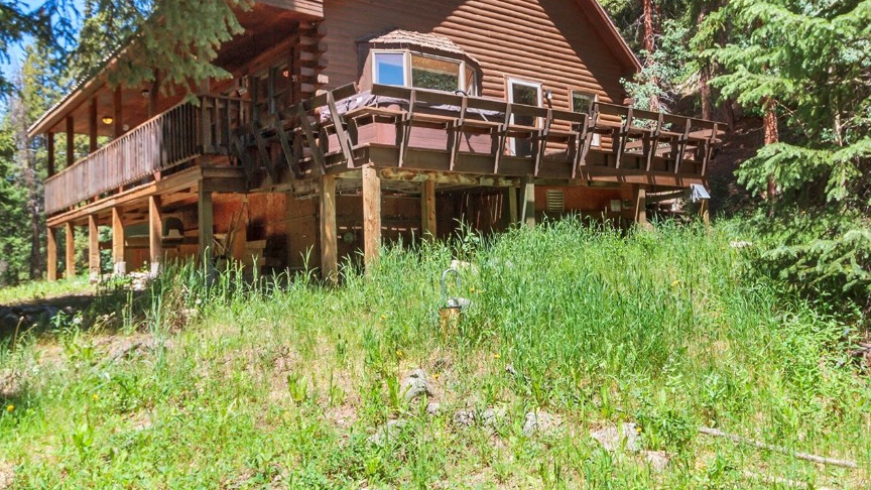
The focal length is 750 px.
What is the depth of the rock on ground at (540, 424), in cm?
528.1
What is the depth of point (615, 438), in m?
5.148
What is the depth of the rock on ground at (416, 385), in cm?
573.0
